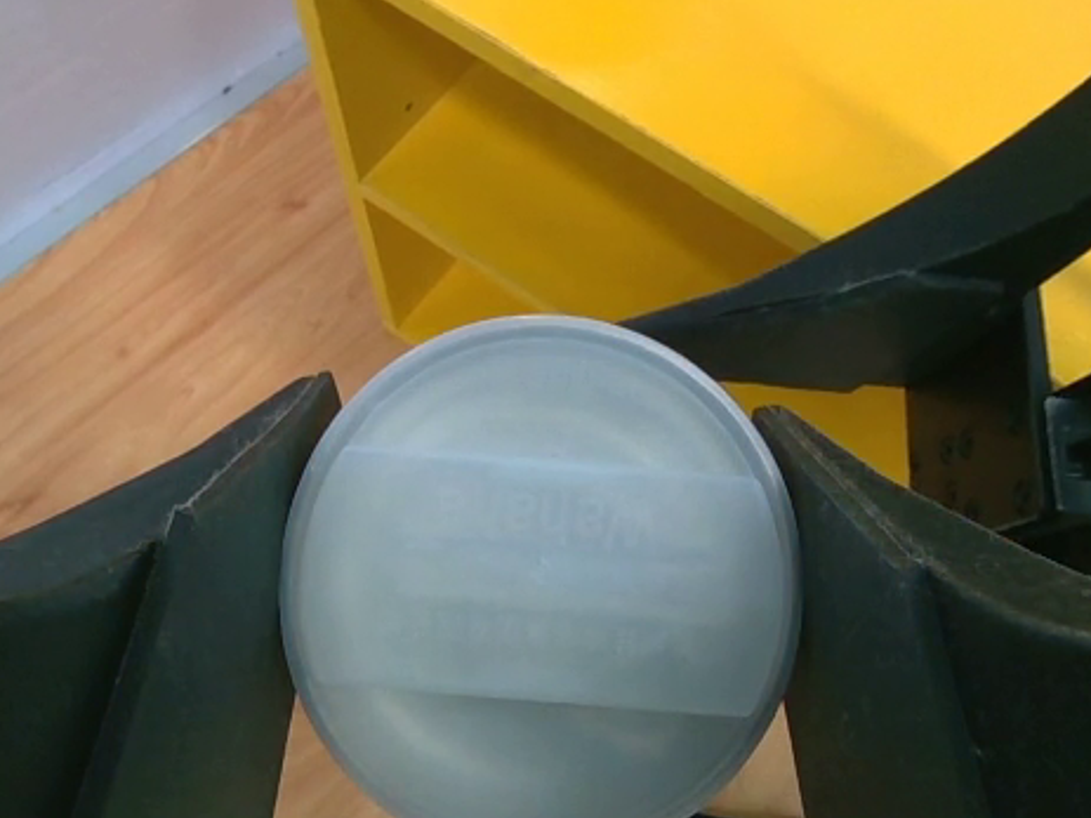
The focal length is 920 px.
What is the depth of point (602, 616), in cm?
11.0
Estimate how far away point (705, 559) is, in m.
0.112
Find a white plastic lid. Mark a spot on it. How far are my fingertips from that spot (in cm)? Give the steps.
Where the fingertips would meet: pixel (547, 411), depth ≈ 14.9 cm
White plastic lid: pixel (540, 571), depth ≈ 11.1 cm
Forward = object depth − fingertip depth = 11.1 − 14.9 = -3.8 cm
Right of the fingertips ≈ -0.1 cm
Down from the fingertips ≈ 1.5 cm
Distance = √(forward² + right² + down²) = √((-3.8)² + (-0.1)² + 1.5²) = 4.1 cm
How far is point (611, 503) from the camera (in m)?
0.113
